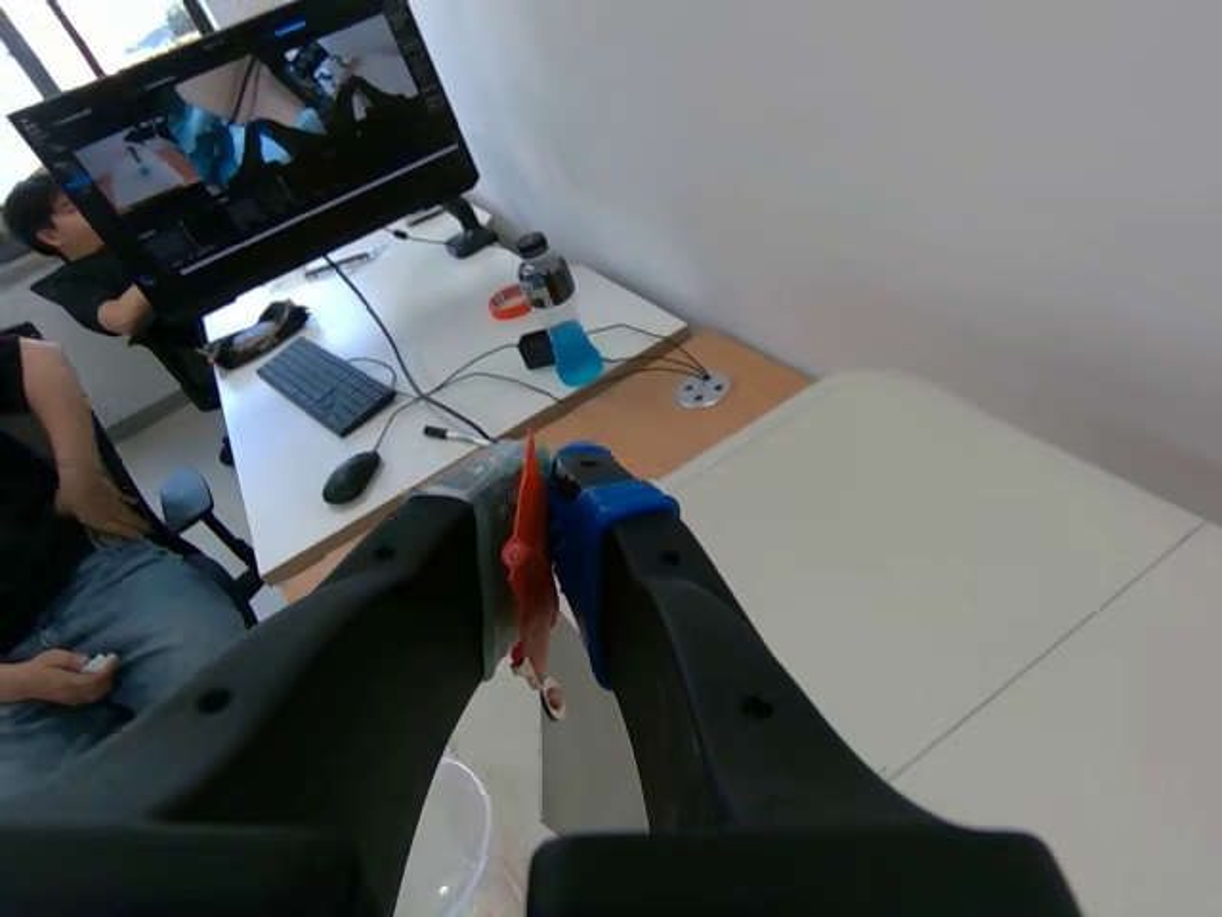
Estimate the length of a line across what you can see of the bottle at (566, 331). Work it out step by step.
Real span ≈ 22.8 cm
Edges: (528, 236), (587, 383)
Span in pixels = √((587 - 528)² + (383 - 236)²) = 158 px
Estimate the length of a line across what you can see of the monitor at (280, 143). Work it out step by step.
Real span ≈ 60.0 cm
Edges: (90, 221), (438, 79)
Span in pixels = √((438 - 90)² + (221 - 79)²) = 376 px
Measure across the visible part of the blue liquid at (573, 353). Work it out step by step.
Real span ≈ 9.4 cm
Edges: (559, 324), (588, 382)
Span in pixels = √((588 - 559)² + (382 - 324)²) = 65 px
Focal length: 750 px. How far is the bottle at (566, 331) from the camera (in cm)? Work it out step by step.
Depth = focal length · real span / span in pixels = 750 · 22.8 / 158 = 108.2 cm
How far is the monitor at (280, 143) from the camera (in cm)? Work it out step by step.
Depth = focal length · real span / span in pixels = 750 · 60.0 / 376 = 119.7 cm
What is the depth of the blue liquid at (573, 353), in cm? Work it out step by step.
Depth = focal length · real span / span in pixels = 750 · 9.4 / 65 = 108.5 cm
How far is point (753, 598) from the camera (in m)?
0.474
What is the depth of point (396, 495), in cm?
102.3
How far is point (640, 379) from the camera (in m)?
1.083
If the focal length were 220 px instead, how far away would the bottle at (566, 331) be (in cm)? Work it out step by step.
Depth = focal length · real span / span in pixels = 220 · 22.8 / 158 = 31.7 cm
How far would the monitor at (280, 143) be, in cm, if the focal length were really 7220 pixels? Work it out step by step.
Depth = focal length · real span / span in pixels = 7220 · 60.0 / 376 = 1152.1 cm
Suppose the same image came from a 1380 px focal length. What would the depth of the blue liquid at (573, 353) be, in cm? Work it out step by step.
Depth = focal length · real span / span in pixels = 1380 · 9.4 / 65 = 199.6 cm
